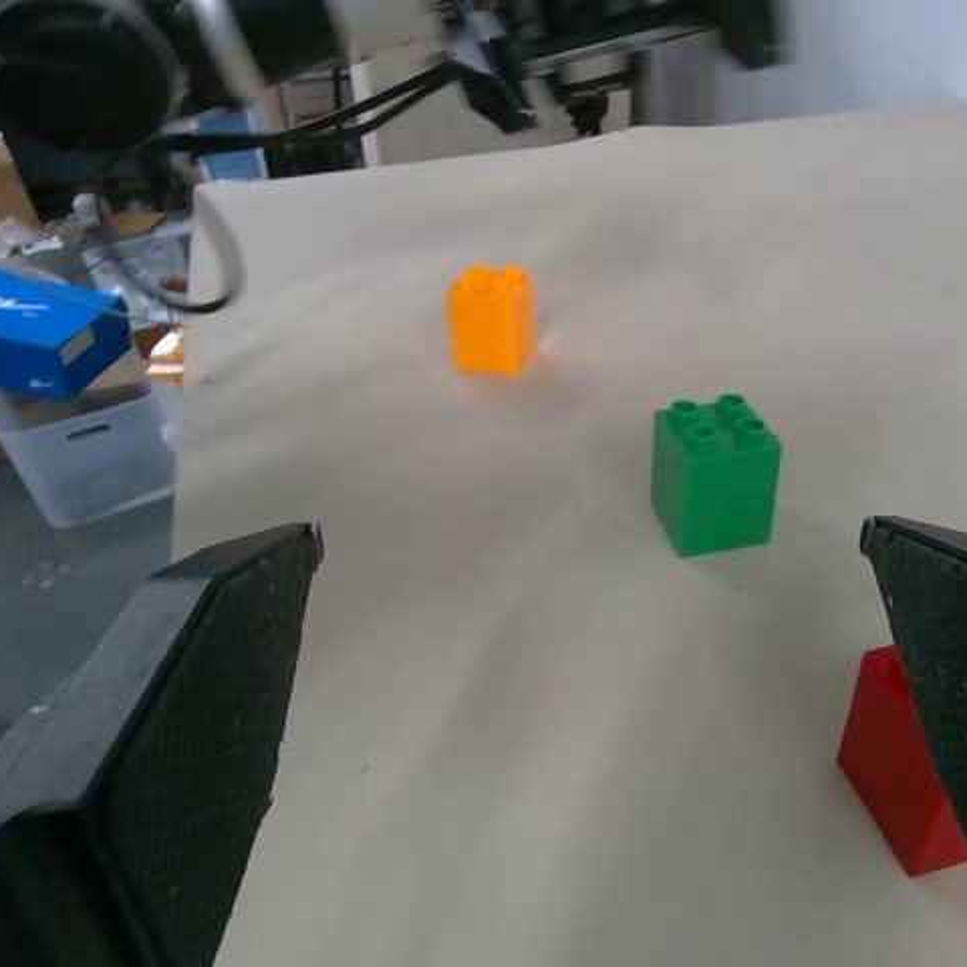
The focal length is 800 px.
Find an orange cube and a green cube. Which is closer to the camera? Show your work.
Orange cube: pixel (492, 321), depth: about 35.6 cm
Green cube: pixel (716, 474), depth: about 24.3 cm
Comparison: 24.3 < 35.6
Closer to the camera: green cube
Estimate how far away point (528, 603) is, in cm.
24.3
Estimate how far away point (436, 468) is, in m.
0.308
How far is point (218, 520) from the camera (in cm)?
28.4
